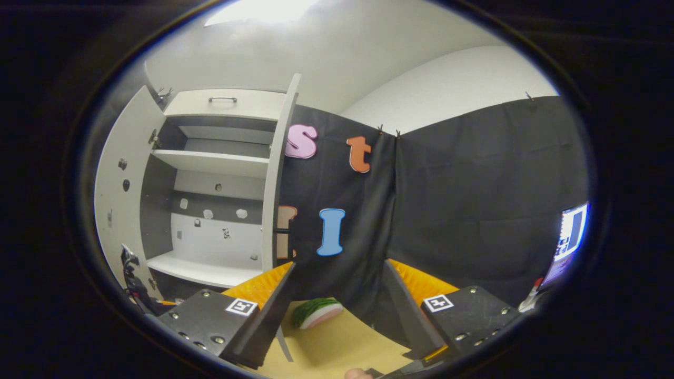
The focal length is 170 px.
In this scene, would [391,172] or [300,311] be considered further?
[391,172]

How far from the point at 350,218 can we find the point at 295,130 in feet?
2.135

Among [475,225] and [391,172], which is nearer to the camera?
[475,225]

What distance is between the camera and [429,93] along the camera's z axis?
0.983 m

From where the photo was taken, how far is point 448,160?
2.509 ft

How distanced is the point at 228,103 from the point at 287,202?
590mm

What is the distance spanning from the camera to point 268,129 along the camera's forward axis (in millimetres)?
520

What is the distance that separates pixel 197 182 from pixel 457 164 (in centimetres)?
128.0

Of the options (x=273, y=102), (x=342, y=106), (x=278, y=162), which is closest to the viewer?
(x=278, y=162)

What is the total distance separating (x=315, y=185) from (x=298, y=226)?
26.4 centimetres

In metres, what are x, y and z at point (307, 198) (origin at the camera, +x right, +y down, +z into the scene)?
(-0.156, 0.031, 0.868)

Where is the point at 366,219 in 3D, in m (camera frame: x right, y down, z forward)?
(0.177, 0.175, 0.984)

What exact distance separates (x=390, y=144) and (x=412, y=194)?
1.484 feet

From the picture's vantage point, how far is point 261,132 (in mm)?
553

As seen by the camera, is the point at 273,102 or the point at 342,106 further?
the point at 342,106

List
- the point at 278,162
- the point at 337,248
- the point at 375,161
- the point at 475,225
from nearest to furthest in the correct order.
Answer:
the point at 278,162 < the point at 475,225 < the point at 337,248 < the point at 375,161

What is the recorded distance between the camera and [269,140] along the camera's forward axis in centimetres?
63.9

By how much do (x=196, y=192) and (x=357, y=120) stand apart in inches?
69.75

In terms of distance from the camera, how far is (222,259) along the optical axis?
23.69 inches

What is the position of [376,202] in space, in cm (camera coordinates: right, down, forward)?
(24.2, 6.2, 100.9)

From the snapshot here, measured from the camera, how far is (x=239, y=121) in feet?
1.457

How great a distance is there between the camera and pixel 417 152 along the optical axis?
0.959m

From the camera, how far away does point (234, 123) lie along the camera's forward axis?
0.458 meters
